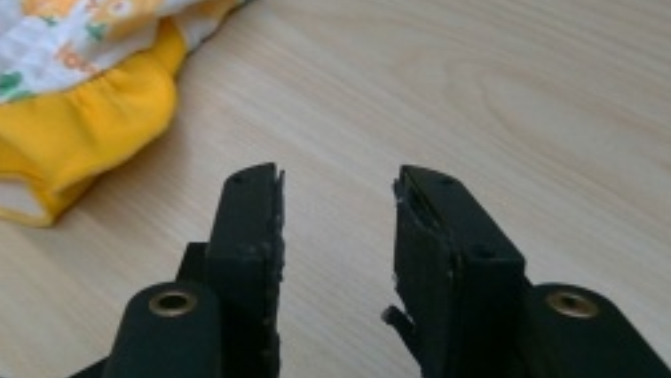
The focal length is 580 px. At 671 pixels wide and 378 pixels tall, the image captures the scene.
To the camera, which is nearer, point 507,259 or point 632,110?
point 507,259

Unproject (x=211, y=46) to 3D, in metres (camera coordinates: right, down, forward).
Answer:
(-0.050, -0.057, 0.228)

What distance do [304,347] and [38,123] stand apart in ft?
0.336

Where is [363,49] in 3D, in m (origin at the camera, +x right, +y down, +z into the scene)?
(0.011, -0.056, 0.231)

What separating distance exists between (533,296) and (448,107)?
150mm

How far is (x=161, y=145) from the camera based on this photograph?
200 millimetres

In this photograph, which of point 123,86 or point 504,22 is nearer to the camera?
point 123,86

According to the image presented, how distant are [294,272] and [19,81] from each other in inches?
4.12

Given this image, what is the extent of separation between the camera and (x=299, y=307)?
0.170m

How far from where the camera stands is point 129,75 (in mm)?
195

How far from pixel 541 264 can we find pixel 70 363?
14.1 centimetres

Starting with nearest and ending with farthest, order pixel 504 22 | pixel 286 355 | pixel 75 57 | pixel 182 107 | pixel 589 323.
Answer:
pixel 589 323
pixel 286 355
pixel 75 57
pixel 182 107
pixel 504 22

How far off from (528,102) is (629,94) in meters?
0.039

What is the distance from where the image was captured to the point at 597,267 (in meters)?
0.184

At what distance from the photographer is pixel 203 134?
8.02 inches

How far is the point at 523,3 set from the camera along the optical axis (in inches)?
9.87

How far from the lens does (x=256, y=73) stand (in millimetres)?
221

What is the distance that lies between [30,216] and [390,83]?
0.135 m

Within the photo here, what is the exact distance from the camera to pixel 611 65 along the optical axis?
23.3 centimetres

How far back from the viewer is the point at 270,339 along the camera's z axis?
7.7 cm

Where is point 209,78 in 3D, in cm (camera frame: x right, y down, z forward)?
(-4.9, -4.2, 21.8)

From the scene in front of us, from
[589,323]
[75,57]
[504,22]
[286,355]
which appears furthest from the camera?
[504,22]

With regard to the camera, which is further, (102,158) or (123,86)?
(123,86)
